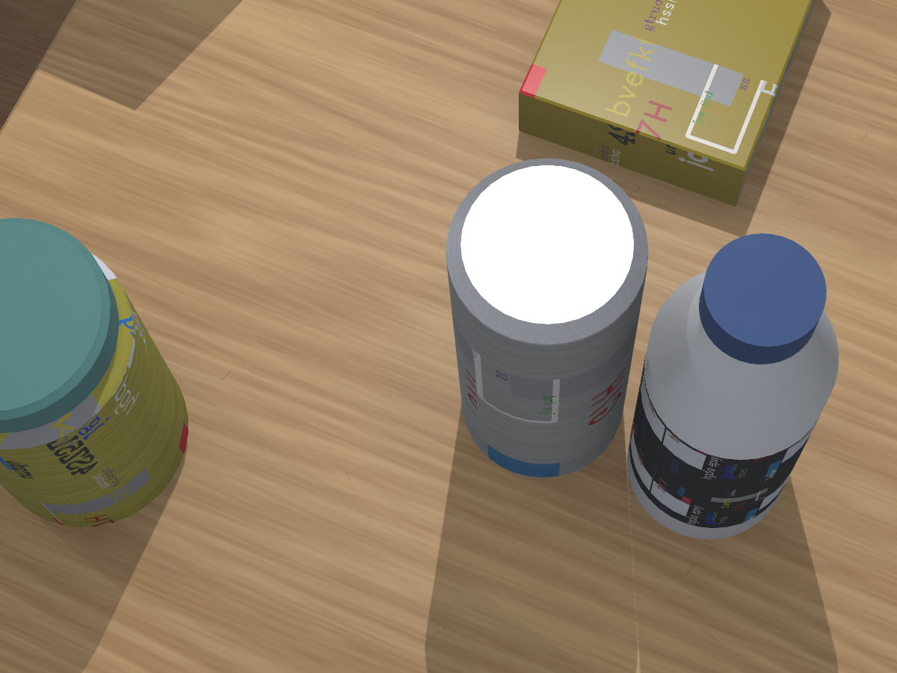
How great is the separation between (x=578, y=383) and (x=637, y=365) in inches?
4.13

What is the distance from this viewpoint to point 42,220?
2.018ft

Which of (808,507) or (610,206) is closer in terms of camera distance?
(610,206)

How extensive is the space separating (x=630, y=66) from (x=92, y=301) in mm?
211

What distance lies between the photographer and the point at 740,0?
1.970ft

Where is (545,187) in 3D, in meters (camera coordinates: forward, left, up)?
(0.464, -0.025, 0.039)

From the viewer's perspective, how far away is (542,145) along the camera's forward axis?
61.7 cm

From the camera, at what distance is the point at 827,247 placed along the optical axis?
600mm

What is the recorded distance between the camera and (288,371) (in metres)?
0.592

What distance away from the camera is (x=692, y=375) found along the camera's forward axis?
45.9 cm

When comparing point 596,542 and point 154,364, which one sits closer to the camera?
point 154,364

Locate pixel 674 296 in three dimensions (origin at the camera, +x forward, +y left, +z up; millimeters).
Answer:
(477, -61, 11)

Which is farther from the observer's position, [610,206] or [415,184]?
[415,184]

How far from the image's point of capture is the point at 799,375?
17.85 inches

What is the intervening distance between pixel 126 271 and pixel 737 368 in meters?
0.246

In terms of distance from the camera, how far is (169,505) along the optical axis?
0.577 metres

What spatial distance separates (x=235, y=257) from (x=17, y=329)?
138 millimetres
